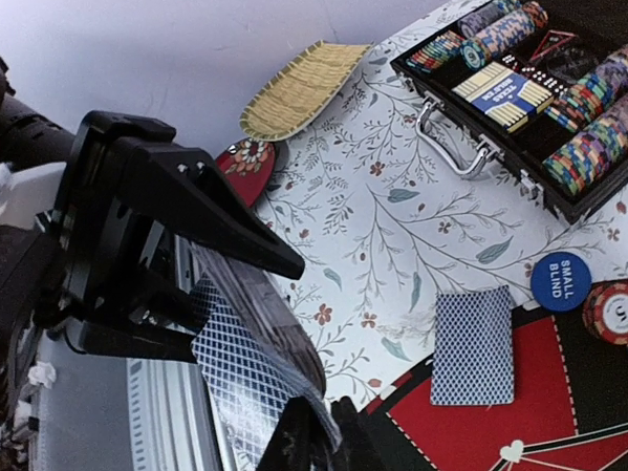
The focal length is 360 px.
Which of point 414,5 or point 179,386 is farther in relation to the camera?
point 414,5

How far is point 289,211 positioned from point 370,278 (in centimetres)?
14.2

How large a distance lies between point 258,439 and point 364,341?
0.653ft

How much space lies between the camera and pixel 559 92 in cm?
26.6

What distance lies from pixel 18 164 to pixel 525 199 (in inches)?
13.58

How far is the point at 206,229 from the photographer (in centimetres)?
12.5

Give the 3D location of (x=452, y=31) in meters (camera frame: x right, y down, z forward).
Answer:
(0.175, -0.256, 0.378)

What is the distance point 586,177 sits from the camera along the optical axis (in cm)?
21.0

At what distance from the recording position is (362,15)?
52.3 centimetres

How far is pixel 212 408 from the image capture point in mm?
334

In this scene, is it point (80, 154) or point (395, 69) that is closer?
point (80, 154)

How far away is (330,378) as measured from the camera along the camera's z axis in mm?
286

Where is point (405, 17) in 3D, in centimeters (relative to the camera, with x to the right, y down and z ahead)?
(16.2, -38.5, 53.9)

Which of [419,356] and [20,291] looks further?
[419,356]

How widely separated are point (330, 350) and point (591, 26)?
0.428m

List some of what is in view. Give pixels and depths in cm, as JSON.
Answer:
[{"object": "top card", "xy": [241, 388], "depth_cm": 11.1}, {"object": "blue SMALL BLIND button", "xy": [560, 280], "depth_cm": 21.8}, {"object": "open black case", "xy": [544, 94], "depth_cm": 26.6}]

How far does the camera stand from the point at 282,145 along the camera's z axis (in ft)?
1.612

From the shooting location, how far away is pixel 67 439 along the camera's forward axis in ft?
1.448
